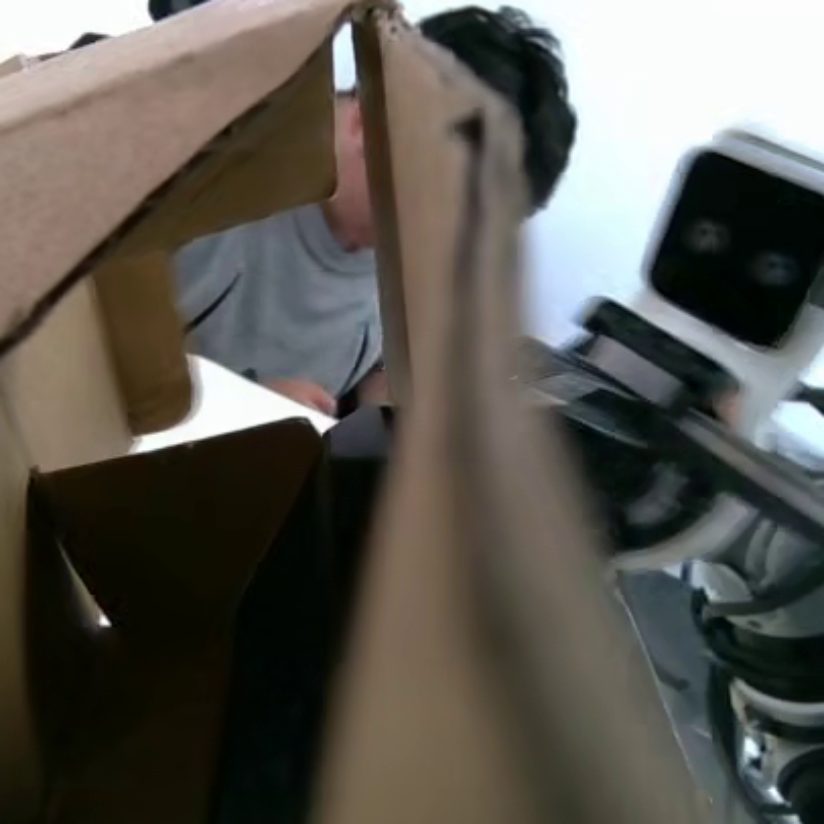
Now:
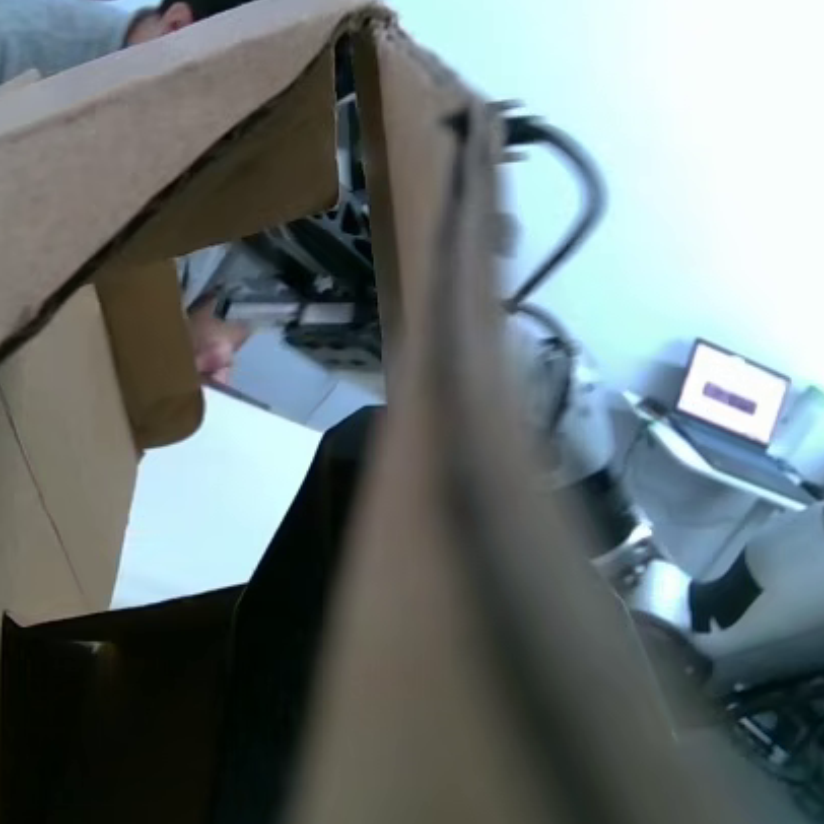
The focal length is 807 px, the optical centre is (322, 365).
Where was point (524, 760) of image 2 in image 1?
on the gripper
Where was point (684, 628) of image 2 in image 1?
out of view
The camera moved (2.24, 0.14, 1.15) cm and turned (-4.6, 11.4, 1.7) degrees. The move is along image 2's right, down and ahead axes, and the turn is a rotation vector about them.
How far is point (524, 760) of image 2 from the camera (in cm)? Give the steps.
Same point in image 1: it moves with the camera, so can't triangulate
Depth by eye: about 5.5 cm
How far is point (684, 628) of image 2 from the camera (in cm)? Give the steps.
Same point in image 1: out of view, so can't triangulate
Depth by eye: about 38.3 cm
